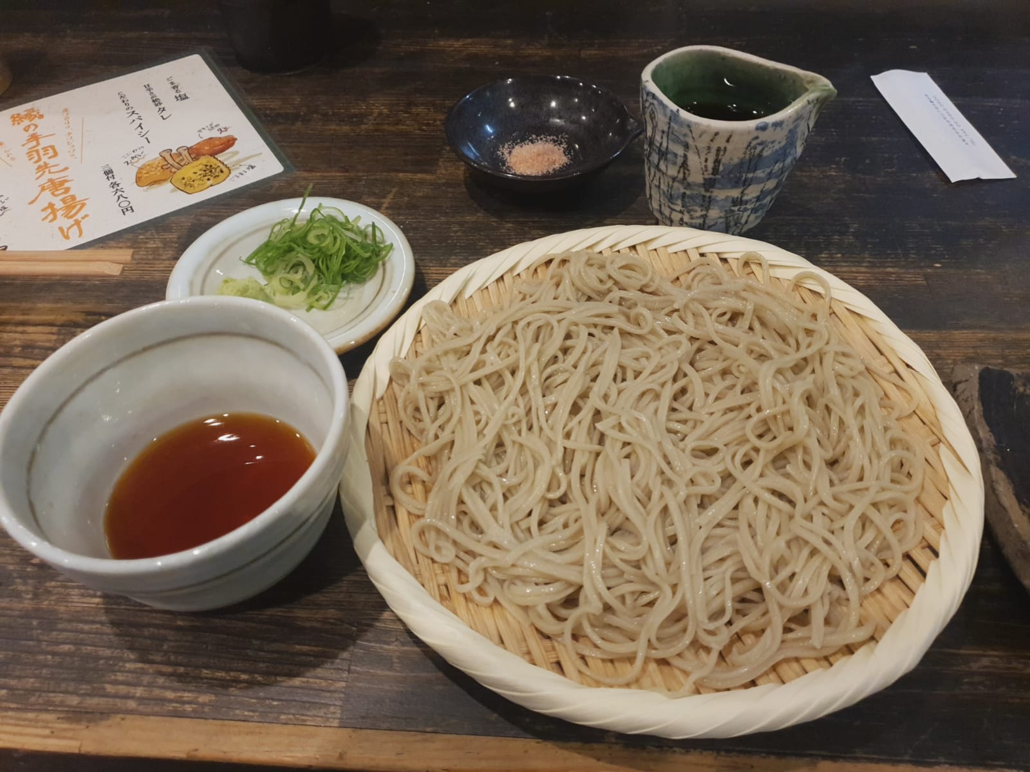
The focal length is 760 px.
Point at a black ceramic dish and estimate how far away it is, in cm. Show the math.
Pixel: (539, 118)
Endpoints: (444, 128), (642, 127)
Span in the image = √((642 − 444)² + (128 − 127)²) = 198 px
True span ≈ 10.9 cm
Depth = focal length × true span / span in the image = 760 × 10.9 / 198 = 41.8 cm
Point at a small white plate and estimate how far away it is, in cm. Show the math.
Pixel: (350, 302)
Endpoints: (188, 248), (410, 291)
Span in the image = √((410 − 188)² + (291 − 248)²) = 226 px
True span ≈ 10.5 cm
Depth = focal length × true span / span in the image = 760 × 10.5 / 226 = 35.3 cm
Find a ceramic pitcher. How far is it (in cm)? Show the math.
Pixel: (723, 134)
Endpoints: (662, 222), (775, 62)
Span in the image = √((775 − 662)² + (222 − 62)²) = 196 px
True span ≈ 9.0 cm
Depth = focal length × true span / span in the image = 760 × 9.0 / 196 = 34.9 cm
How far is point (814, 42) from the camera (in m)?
0.515
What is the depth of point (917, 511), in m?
0.261
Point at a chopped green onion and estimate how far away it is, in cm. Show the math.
Pixel: (318, 257)
Endpoints: (261, 274), (385, 237)
Span in the image = √((385 − 261)² + (274 − 237)²) = 129 px
True span ≈ 6.1 cm
Depth = focal length × true span / span in the image = 760 × 6.1 / 129 = 35.9 cm
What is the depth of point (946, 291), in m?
0.364
